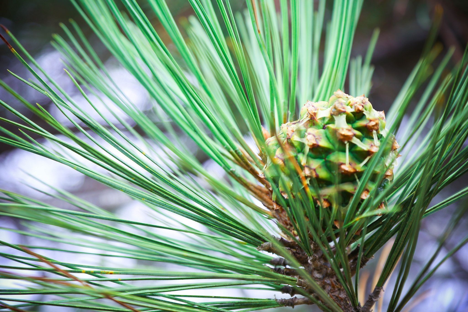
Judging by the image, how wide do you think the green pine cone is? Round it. Approximately 6 centimeters
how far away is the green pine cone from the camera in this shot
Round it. Approximately 20 centimeters
